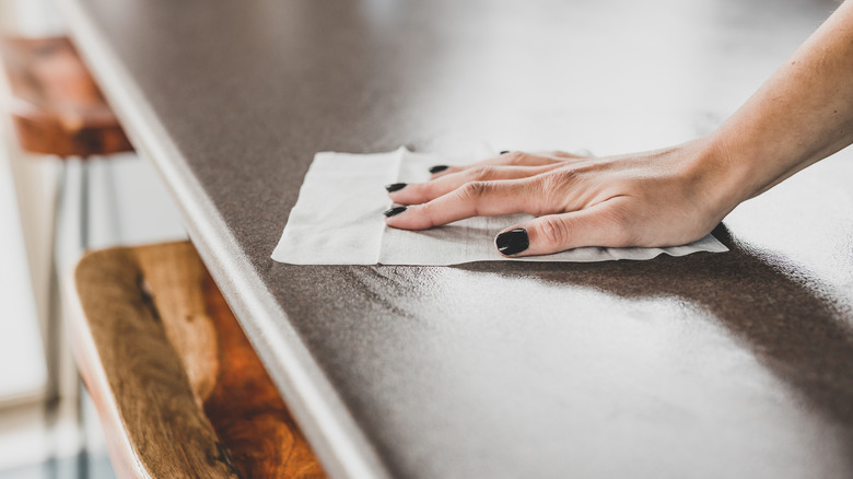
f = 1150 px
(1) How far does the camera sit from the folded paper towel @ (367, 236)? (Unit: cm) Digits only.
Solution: 55.4
